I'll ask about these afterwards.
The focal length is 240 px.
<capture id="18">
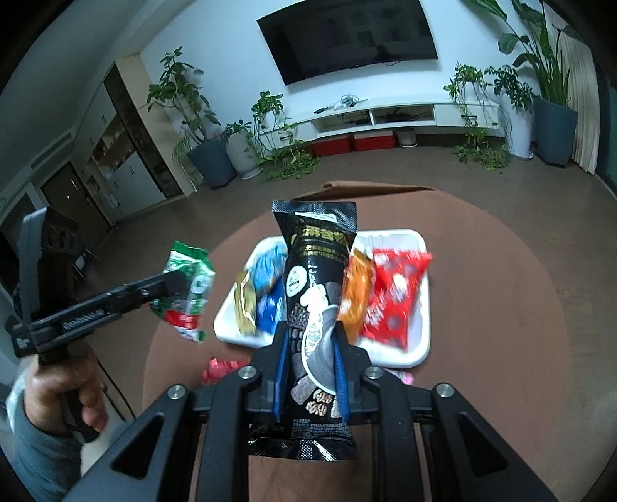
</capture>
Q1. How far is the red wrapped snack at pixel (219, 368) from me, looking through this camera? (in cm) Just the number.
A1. 26.1

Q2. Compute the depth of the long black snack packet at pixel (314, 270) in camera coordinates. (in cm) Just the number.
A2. 10.4

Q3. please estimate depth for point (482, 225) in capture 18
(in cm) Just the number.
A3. 29.6

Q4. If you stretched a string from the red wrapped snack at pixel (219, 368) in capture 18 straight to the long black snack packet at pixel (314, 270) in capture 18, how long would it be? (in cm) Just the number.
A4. 23.2

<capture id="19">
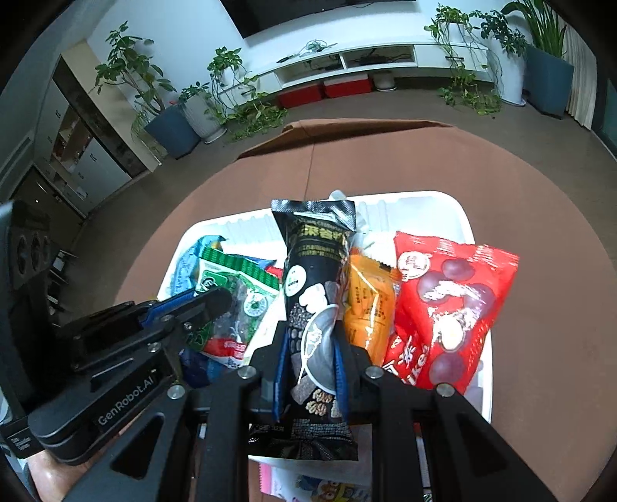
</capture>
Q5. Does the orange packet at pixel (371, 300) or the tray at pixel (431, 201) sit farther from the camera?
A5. tray

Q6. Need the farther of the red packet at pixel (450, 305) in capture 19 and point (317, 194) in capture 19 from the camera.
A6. point (317, 194) in capture 19

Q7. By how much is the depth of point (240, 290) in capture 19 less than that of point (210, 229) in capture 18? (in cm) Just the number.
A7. 153.4

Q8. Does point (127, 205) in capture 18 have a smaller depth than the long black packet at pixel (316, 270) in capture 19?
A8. no

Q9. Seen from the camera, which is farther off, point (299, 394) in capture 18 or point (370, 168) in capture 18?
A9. point (370, 168) in capture 18

